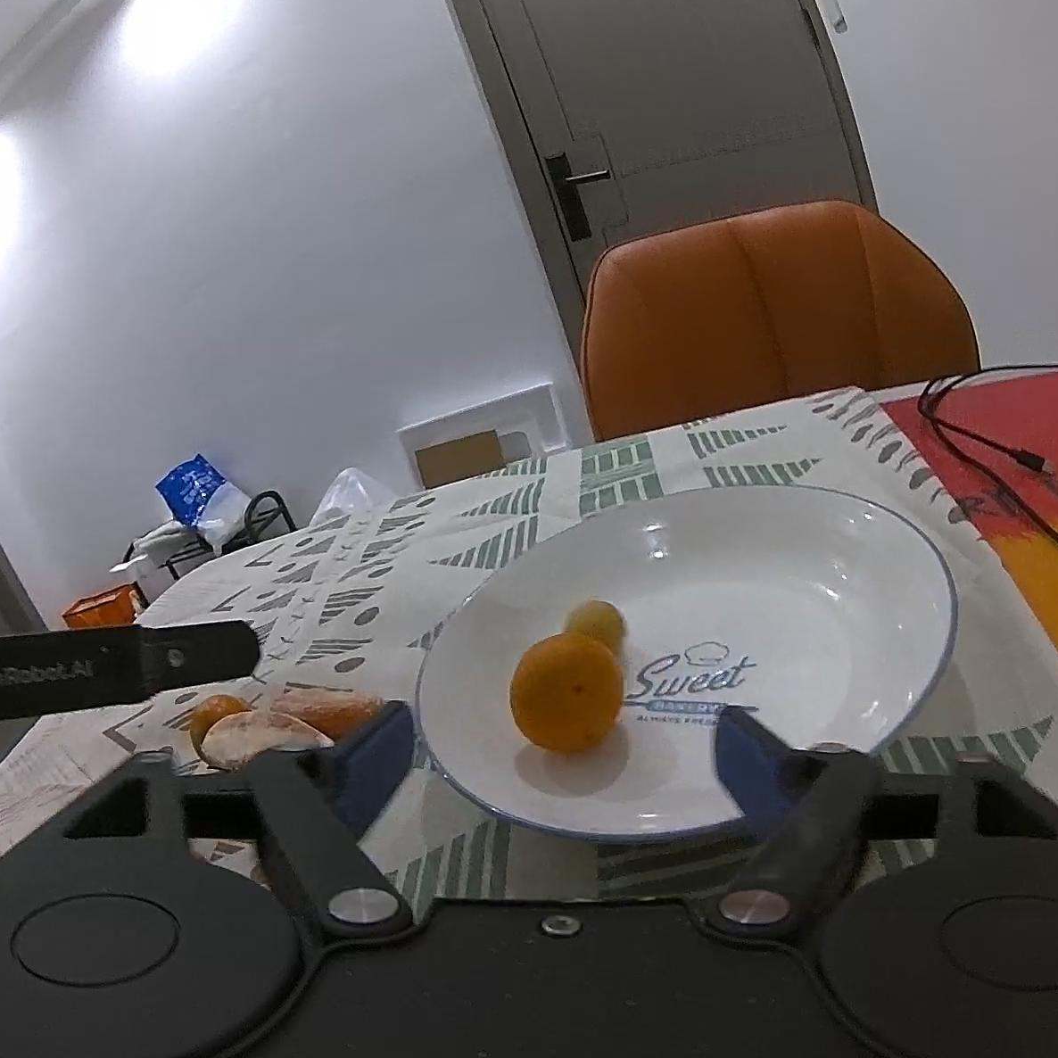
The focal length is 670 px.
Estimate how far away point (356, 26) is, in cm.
131.1
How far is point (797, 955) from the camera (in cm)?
4.9
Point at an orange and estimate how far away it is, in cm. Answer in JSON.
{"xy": [568, 681], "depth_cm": 23.4}
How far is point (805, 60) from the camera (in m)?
1.261
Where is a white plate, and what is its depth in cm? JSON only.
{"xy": [811, 607], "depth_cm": 27.0}
